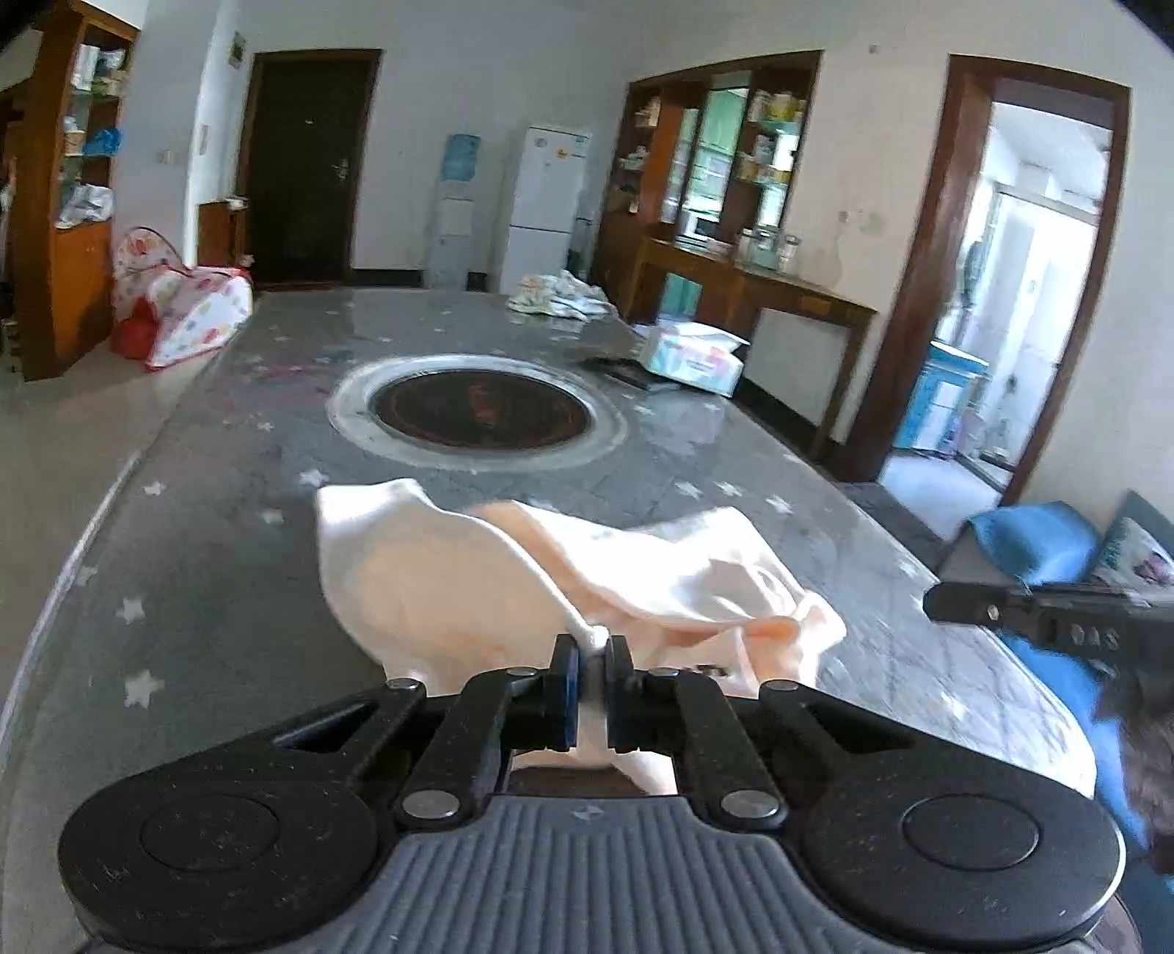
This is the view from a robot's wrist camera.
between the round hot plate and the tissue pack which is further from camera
tissue pack
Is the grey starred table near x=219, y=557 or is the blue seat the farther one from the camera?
blue seat
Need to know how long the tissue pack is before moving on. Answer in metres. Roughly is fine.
0.14
